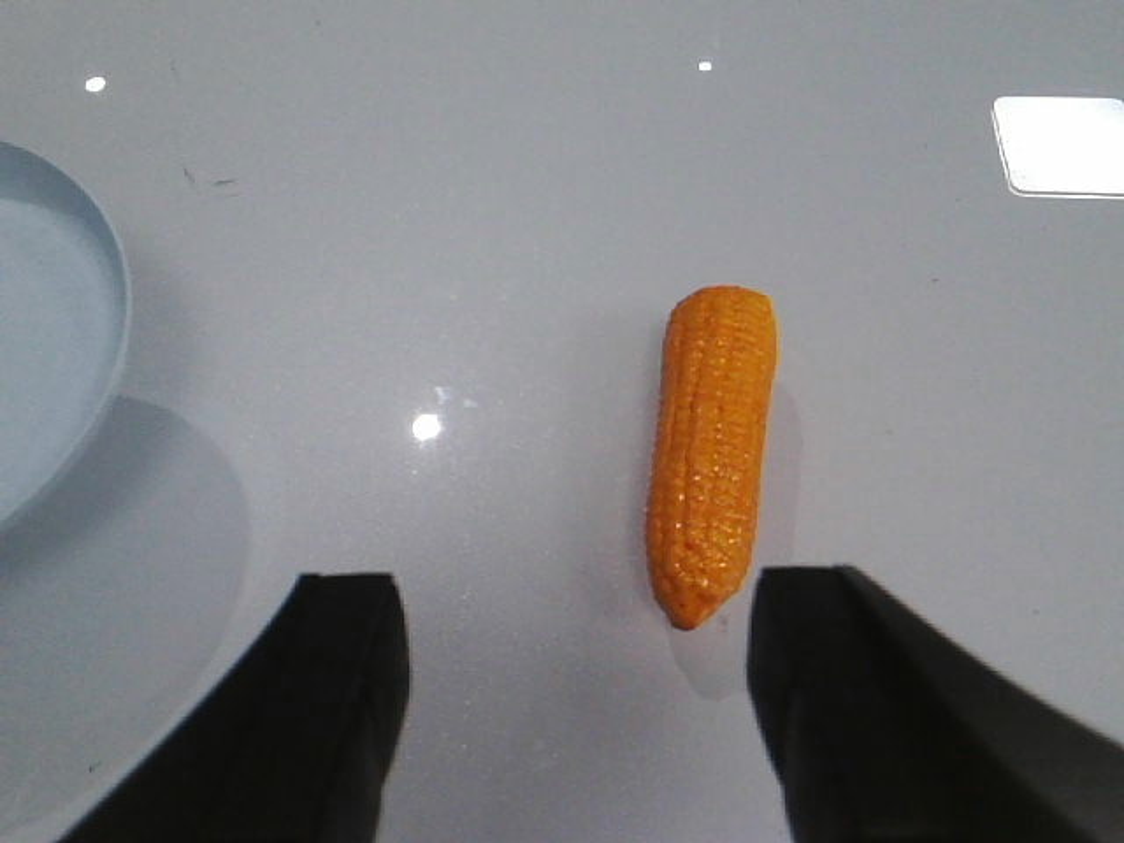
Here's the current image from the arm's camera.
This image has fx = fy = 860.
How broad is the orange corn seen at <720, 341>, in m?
~0.037 meters
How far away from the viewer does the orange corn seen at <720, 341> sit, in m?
~0.326 meters
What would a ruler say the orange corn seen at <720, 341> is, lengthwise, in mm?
~132 millimeters
